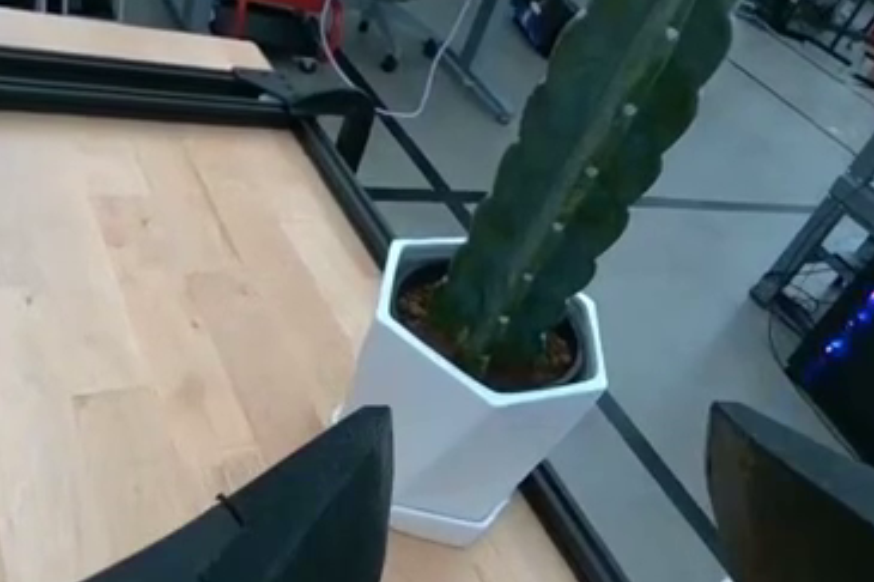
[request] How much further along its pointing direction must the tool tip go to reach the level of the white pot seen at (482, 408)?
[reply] Measured along the approach axis, the fingertips are short of the white pot seen at (482, 408) by 9.5 inches.
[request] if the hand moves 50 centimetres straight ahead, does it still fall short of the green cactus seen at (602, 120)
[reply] Nope
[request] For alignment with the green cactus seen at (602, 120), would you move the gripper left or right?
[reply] Aligning the TCP with the green cactus seen at (602, 120) requires a shift to the right.
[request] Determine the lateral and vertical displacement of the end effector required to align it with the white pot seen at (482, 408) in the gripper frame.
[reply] Aligning the claw with the white pot seen at (482, 408) in the end effector's frame takes 0.2 inches to the left and 4.9 inches down.
